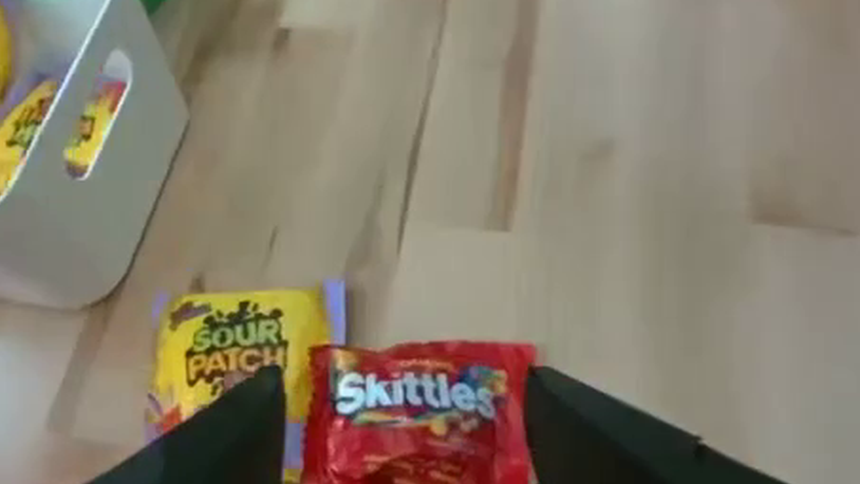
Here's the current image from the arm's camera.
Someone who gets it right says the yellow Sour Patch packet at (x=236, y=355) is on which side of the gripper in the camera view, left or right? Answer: left
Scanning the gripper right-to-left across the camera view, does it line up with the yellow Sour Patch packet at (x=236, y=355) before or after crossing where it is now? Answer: after
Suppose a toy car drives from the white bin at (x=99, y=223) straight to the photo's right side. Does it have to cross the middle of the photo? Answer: yes
